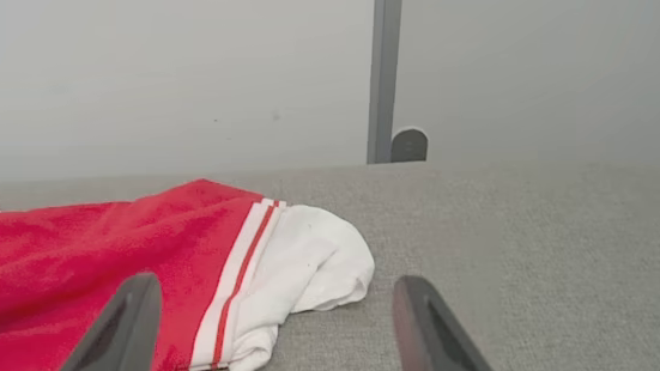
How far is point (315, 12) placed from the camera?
0.561 metres

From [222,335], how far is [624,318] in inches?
8.55

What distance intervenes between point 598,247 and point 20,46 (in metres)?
0.526

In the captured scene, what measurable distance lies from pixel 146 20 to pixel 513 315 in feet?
1.366

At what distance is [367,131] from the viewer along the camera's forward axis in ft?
2.101

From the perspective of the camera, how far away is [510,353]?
309 millimetres

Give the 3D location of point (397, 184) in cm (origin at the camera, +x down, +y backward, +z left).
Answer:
(0.0, -43.6, -4.8)

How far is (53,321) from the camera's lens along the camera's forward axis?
11.43 inches

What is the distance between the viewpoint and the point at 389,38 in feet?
2.078

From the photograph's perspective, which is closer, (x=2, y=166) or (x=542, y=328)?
(x=542, y=328)

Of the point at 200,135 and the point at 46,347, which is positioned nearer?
the point at 46,347

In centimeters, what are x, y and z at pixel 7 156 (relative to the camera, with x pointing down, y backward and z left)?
(-3.2, -61.8, 35.5)

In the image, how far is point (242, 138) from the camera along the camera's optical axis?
633 millimetres

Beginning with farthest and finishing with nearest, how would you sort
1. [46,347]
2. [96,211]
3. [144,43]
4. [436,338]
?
[144,43]
[96,211]
[46,347]
[436,338]

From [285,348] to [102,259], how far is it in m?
0.107

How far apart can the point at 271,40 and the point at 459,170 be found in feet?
0.764

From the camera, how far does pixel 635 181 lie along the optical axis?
1.494ft

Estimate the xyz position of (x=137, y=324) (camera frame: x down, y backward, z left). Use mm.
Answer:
(23, -92, 31)

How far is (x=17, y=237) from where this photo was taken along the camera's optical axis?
350 millimetres

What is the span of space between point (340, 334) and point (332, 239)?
0.059m

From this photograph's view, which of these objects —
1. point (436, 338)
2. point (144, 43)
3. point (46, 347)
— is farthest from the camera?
point (144, 43)

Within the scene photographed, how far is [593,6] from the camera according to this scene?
0.654 meters

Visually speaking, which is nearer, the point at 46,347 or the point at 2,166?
the point at 46,347
